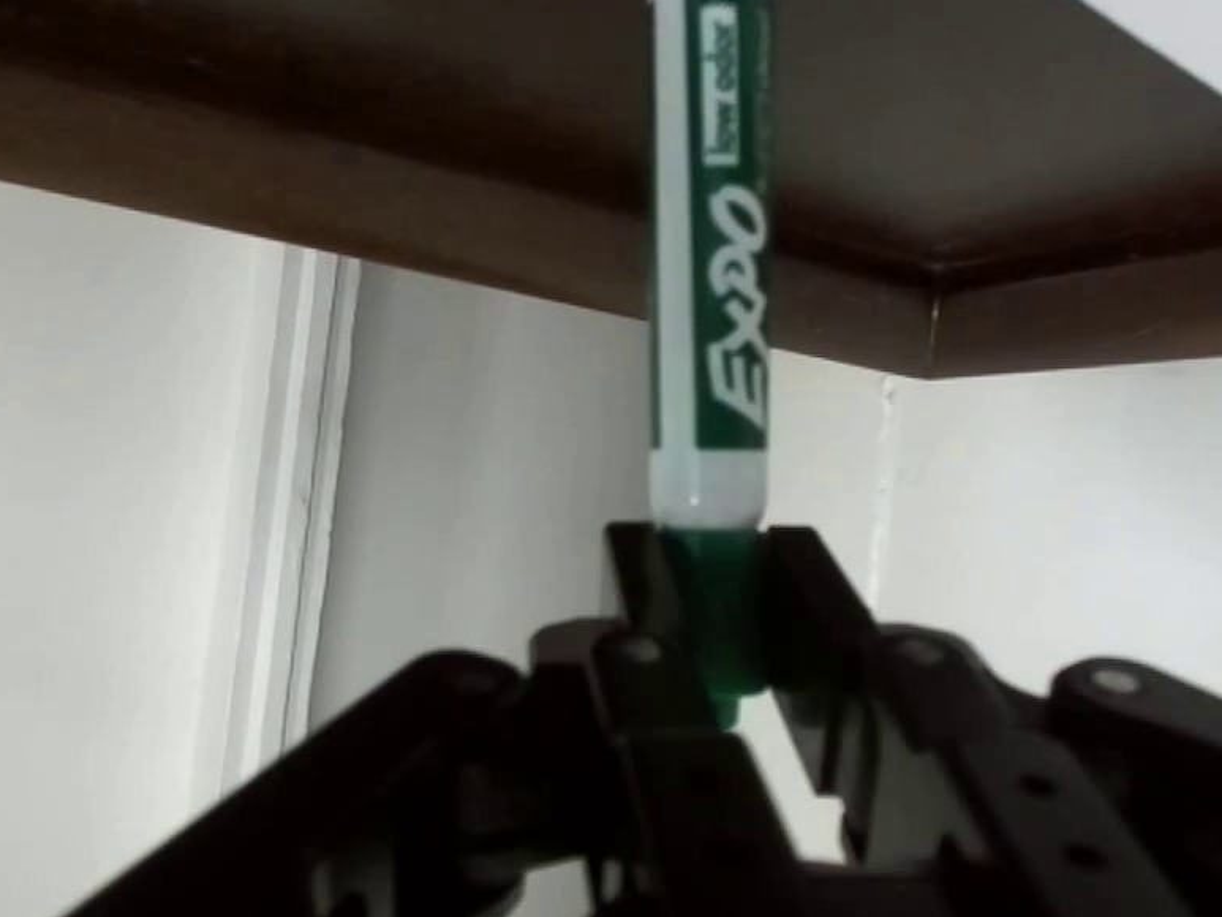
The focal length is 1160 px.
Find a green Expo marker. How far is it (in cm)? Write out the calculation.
Location: (696, 397)
Endpoints: (653, 304), (767, 304)
Apparent size = 767 - 653 = 114 px
Physical size ≈ 1.6 cm
Depth = focal length · physical size / apparent size = 1160 · 1.6 / 114 = 16.3 cm
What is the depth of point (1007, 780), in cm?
9.8
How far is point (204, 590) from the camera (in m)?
1.265
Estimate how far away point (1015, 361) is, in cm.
36.1
